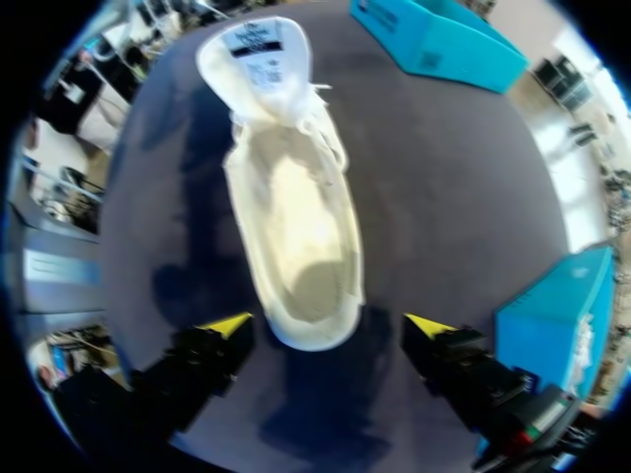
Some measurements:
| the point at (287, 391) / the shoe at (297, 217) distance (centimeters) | 20.1 |
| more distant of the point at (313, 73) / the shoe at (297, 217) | point at (313, 73) |
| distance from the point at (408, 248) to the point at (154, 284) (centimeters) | 33.2 |
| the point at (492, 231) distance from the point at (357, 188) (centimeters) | 19.9 |
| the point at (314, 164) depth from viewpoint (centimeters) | 20.8 |
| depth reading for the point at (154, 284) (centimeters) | 20.6 |
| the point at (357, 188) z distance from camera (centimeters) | 22.5 |
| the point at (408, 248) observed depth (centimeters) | 21.7 |
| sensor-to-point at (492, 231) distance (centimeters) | 22.2 |
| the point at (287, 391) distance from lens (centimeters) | 19.3 |
